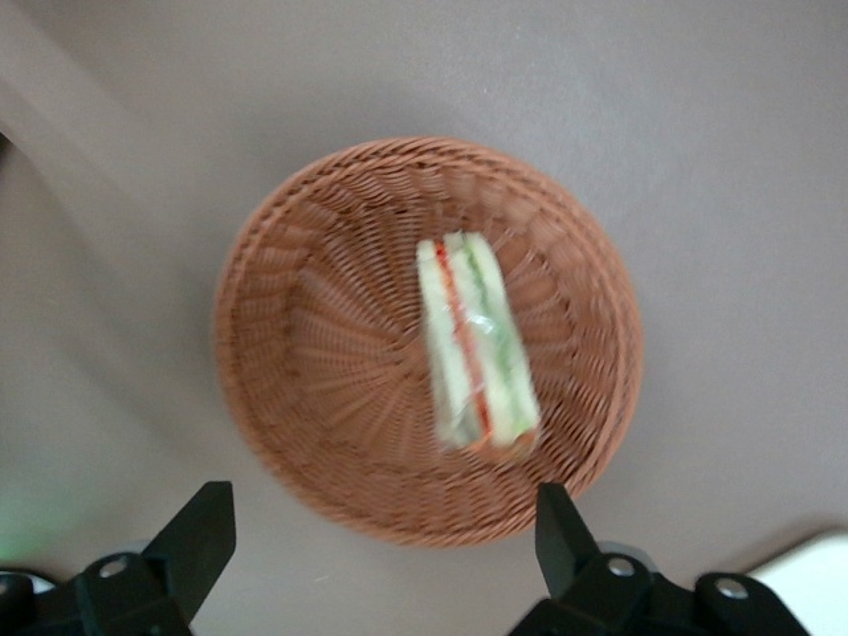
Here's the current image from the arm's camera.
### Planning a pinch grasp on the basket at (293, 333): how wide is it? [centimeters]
Roughly 28.9 cm.

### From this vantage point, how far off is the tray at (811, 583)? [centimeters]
About 40.1 cm from the camera.

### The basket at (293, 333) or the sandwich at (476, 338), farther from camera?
The basket is farther.

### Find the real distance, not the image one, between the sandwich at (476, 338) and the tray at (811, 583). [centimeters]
I'd say 34.9 cm.

